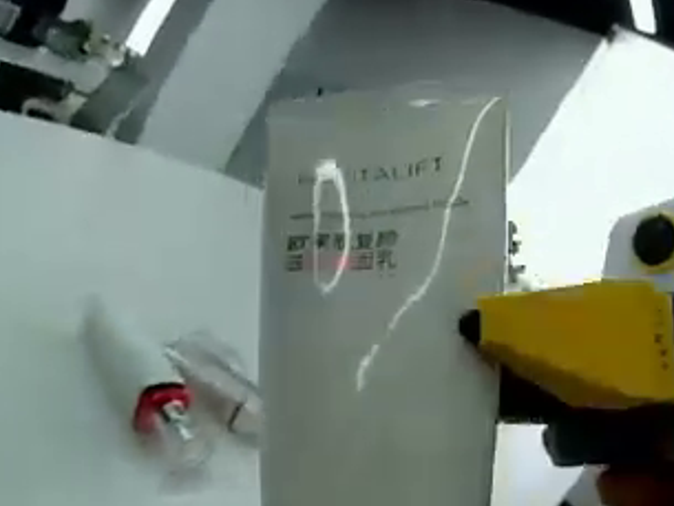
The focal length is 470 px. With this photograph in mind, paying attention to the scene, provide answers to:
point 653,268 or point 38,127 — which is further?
point 38,127

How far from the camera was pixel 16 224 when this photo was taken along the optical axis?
0.451 meters

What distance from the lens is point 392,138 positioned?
8.8 centimetres

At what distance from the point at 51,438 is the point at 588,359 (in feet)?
0.956

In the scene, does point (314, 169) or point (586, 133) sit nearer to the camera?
point (314, 169)

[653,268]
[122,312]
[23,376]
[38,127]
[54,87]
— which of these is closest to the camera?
[653,268]

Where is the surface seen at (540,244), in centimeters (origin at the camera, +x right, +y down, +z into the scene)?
(112.7, -8.1, 246.0)

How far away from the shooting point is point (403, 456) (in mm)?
73

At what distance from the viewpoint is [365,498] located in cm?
7.2

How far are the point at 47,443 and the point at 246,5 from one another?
2.977 m

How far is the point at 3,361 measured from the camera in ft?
0.874

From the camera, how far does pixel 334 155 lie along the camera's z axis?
8.9 centimetres

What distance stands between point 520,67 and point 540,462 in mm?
2770

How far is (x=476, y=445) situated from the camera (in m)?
0.075

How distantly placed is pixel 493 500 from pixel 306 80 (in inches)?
144.64

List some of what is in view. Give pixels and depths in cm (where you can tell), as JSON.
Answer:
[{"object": "clear bottle", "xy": [215, 385]}, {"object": "red-banded tube", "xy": [135, 381], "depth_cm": 28.6}]

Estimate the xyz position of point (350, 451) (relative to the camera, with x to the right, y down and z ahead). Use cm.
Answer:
(0.2, 3.4, 7.5)

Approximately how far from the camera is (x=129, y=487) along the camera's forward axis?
0.774 feet
